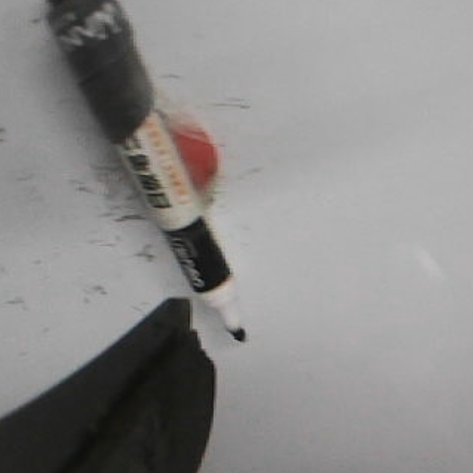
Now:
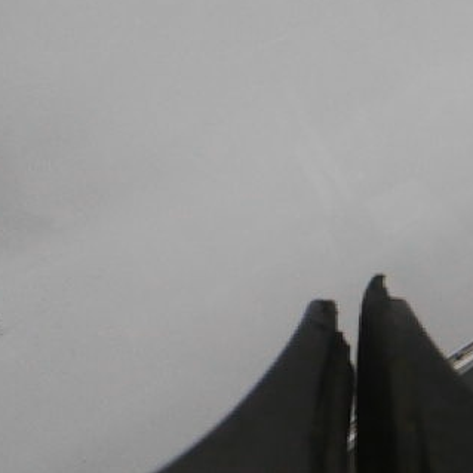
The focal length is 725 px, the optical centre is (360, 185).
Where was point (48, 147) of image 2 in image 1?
[353, 150]
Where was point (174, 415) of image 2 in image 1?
[395, 468]
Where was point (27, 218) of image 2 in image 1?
[306, 226]
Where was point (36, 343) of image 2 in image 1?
[276, 360]
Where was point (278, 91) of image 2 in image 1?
out of view
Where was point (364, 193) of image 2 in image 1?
out of view
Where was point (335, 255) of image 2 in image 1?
out of view
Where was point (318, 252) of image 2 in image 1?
out of view
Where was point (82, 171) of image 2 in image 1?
[382, 185]
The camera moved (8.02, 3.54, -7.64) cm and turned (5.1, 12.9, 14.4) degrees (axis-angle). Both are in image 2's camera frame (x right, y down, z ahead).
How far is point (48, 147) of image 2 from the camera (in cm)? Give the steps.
Same point in image 1: (353, 150)
Lens distortion: small
With the camera's turn undone = (353, 150) rotated by (-5.1, -12.9, -14.4) degrees = (188, 238)
Disparity in x = 188 - 48 = 140 px
Pixels from centre = 188 - 360 = -172 px
Depth = (focal length * move right - pixels from centre * move ahead) / disparity = (725 * 8.02 - (-172) * (-7.64)) / 140 = (5814.5 - 1314.08) / 140 = 4500.42 / 140 = 32.1 cm
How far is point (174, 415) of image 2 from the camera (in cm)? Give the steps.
Same point in image 1: (395, 468)
Lens distortion: small
With the camera's turn undone = (395, 468) rotated by (-5.1, -12.9, -14.4) degrees = (312, 548)
Disparity in x = 312 - 174 = 138 px
Pixels from centre = 312 - 360 = -48 px
Depth = (focal length * move right - pixels from centre * move ahead) / disparity = (725 * 8.02 - (-48) * (-7.64)) / 138 = (5814.5 - 366.72) / 138 = 5447.78 / 138 = 39.5 cm
